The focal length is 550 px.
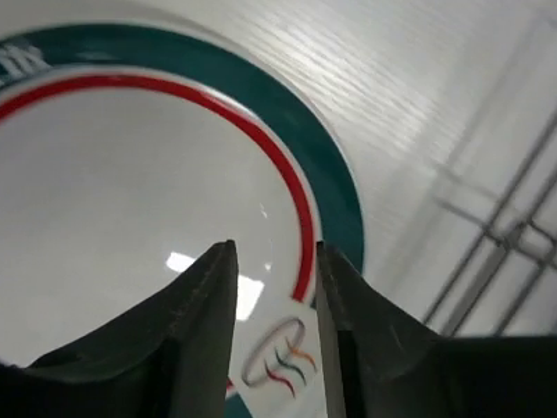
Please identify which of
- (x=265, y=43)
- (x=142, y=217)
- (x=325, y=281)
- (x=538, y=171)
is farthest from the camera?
(x=538, y=171)

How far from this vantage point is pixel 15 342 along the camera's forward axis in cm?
24.2

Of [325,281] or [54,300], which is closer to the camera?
[325,281]

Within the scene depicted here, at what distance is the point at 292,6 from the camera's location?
0.21 meters

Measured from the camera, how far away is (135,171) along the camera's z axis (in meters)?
0.22

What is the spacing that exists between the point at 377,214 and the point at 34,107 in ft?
0.49

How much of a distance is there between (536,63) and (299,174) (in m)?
0.12

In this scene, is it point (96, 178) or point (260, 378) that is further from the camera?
point (260, 378)

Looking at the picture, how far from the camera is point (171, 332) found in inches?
3.31

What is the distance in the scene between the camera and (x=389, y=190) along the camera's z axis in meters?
0.25

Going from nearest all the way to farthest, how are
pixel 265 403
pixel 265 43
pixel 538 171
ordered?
1. pixel 265 43
2. pixel 538 171
3. pixel 265 403

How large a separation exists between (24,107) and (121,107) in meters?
0.03

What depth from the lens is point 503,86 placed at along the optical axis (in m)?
0.24

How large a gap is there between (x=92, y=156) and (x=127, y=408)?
17.1 centimetres

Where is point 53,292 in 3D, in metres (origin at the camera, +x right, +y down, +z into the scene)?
(-0.096, 0.035, 0.236)

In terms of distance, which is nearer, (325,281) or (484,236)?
(325,281)

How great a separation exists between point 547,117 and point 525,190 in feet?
0.12

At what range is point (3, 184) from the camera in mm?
210

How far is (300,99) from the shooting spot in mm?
222

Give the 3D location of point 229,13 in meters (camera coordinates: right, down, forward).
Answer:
(-0.018, -0.074, 0.202)

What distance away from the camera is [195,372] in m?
0.09

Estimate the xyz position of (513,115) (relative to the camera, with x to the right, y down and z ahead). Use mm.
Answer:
(108, -43, 245)

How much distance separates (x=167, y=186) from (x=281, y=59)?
0.229 ft
